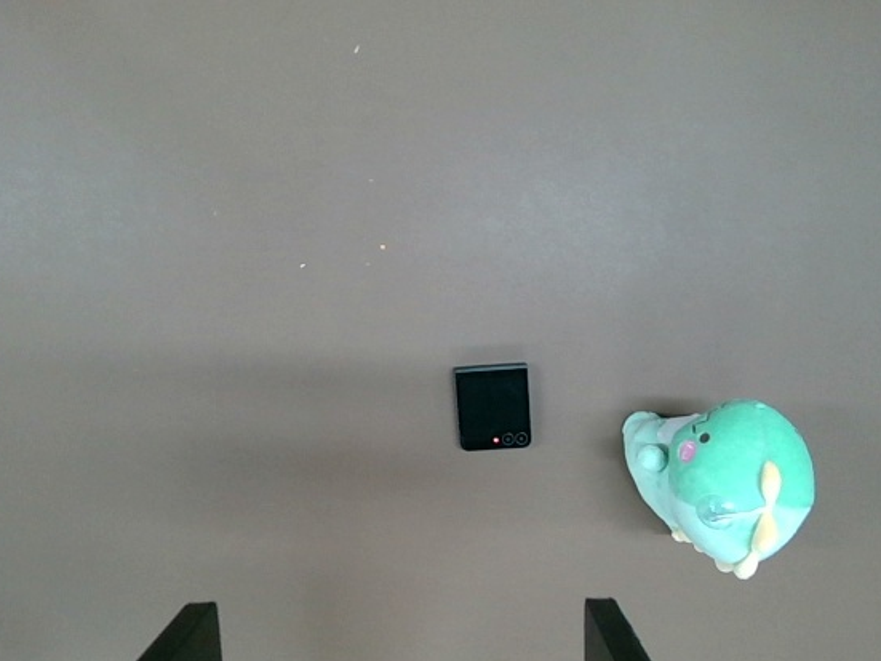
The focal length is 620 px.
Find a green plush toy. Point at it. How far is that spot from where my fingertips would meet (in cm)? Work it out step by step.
Where the fingertips would meet: pixel (402, 612), depth ≈ 16.4 cm
Green plush toy: pixel (720, 482), depth ≈ 44.8 cm
Ahead = object depth - fingertip depth = 44.8 - 16.4 = 28.4 cm
Right of the fingertips ≈ 21.2 cm
Down from the fingertips ≈ 1.0 cm
Straight-line distance = √(ahead² + right² + down²) = √(28.4² + 21.2² + 1.0²) = 35.5 cm
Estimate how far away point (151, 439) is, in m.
0.645
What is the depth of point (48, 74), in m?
0.590
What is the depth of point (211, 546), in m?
0.661
